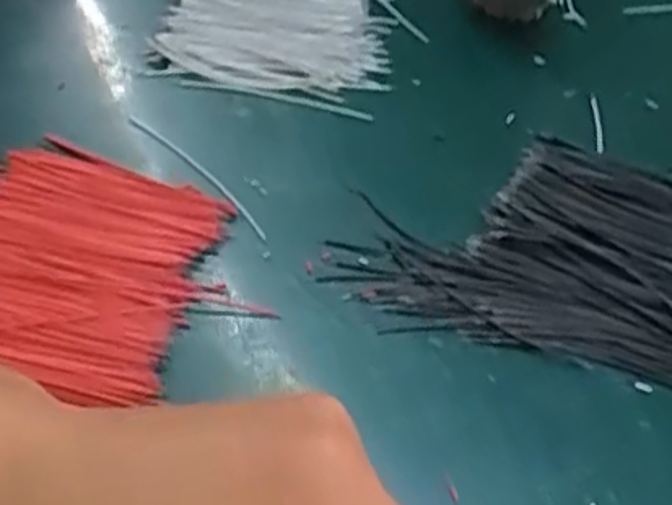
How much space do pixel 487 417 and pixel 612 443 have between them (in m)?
0.037

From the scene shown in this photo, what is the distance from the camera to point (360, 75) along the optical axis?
0.402 metres

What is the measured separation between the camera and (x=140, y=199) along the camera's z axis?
0.324 metres

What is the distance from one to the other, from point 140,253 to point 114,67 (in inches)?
4.32

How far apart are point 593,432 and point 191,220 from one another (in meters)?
0.147

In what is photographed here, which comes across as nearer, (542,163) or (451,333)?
(451,333)

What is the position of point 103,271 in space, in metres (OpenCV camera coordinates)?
(-0.076, 0.006, 0.302)

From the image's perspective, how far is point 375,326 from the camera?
12.36 inches

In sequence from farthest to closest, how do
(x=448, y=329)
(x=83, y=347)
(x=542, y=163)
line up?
(x=542, y=163) > (x=448, y=329) > (x=83, y=347)

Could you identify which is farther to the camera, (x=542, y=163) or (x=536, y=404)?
(x=542, y=163)

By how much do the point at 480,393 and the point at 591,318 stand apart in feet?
0.161

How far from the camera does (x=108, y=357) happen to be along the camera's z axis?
28.4 cm

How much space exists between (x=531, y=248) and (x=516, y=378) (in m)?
0.048

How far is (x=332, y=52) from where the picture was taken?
414 mm

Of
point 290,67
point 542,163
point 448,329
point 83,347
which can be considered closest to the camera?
point 83,347

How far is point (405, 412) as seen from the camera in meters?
0.289

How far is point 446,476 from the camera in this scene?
27.6 cm

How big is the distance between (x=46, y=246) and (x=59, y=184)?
0.096ft

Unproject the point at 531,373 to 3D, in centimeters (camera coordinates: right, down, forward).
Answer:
(6.1, 3.8, 30.6)

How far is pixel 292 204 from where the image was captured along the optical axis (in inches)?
13.56

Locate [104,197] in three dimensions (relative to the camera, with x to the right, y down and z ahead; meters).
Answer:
(-0.081, -0.019, 0.320)

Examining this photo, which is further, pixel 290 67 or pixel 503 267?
pixel 290 67

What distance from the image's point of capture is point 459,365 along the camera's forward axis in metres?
0.304
